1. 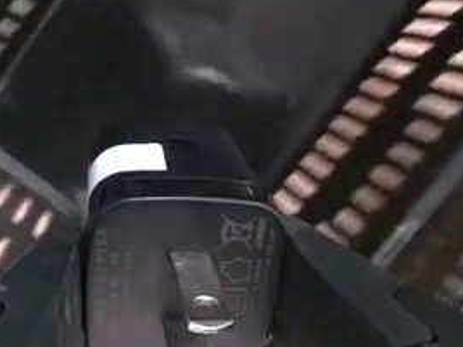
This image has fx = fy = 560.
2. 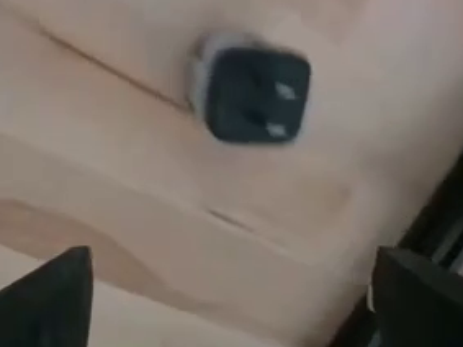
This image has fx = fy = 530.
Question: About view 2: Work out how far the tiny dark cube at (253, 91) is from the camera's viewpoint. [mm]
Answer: 188

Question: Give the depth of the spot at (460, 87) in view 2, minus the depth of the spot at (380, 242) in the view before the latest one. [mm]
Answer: 94

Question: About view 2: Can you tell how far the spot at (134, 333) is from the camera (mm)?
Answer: 229

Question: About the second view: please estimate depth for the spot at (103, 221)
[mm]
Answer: 209

